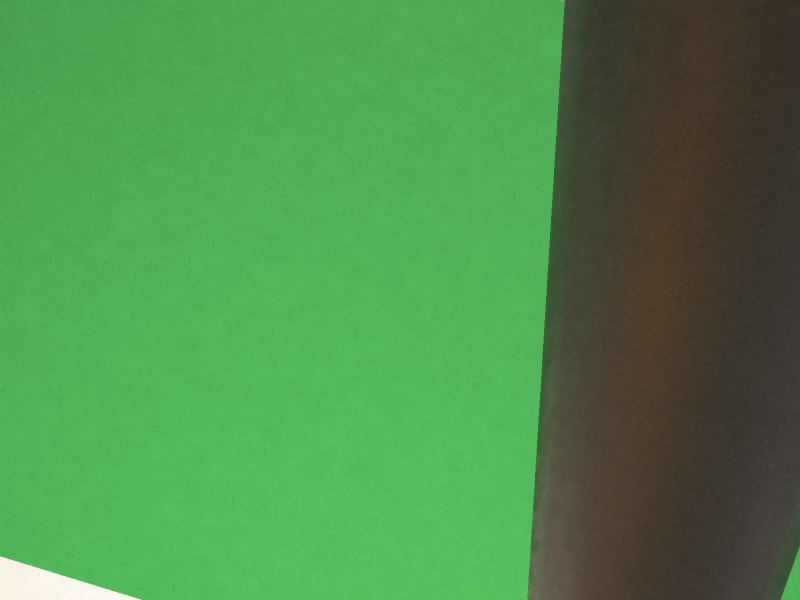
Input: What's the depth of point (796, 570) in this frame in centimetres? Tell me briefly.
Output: I'd estimate 161 cm.
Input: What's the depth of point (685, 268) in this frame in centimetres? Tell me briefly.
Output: I'd estimate 19 cm.
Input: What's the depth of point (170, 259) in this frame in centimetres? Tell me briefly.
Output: I'd estimate 199 cm.
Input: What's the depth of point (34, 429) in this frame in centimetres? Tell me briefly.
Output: I'd estimate 164 cm.
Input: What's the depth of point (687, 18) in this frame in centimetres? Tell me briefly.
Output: I'd estimate 16 cm.
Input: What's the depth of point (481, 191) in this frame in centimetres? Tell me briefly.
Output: I'd estimate 229 cm.
